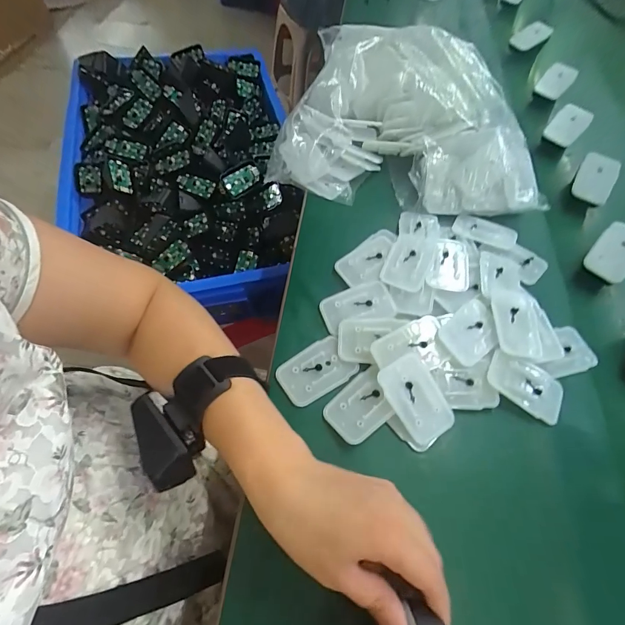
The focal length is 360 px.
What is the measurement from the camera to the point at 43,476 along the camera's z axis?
0.628ft

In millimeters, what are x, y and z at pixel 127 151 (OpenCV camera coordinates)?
(-307, -268, 605)

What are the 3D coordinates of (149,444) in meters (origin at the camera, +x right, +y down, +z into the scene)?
(-0.110, 0.089, 0.246)

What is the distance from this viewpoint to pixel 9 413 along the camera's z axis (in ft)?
0.61

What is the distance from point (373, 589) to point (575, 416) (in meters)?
0.23

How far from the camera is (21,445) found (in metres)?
0.19

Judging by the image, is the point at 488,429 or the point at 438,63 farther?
the point at 438,63

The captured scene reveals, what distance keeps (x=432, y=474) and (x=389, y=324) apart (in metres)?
0.13

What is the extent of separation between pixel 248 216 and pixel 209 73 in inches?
12.30

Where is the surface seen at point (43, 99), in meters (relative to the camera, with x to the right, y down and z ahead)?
(-1.181, -0.934, 1.599)

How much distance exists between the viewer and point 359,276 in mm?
375

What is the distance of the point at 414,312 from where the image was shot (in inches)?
13.71

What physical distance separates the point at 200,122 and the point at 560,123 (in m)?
0.56

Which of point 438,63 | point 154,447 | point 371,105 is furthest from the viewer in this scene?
point 371,105

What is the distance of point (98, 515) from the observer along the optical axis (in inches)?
10.38

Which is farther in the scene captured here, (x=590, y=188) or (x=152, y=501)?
(x=590, y=188)

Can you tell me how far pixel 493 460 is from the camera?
0.29 m

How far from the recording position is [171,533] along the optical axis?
1.029 ft

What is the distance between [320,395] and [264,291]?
0.829 feet

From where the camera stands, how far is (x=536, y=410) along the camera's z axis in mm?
311

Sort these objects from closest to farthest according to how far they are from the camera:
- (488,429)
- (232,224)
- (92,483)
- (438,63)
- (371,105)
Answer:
(92,483)
(488,429)
(438,63)
(371,105)
(232,224)

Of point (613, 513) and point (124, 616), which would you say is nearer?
point (124, 616)

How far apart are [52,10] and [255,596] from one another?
2.26 m
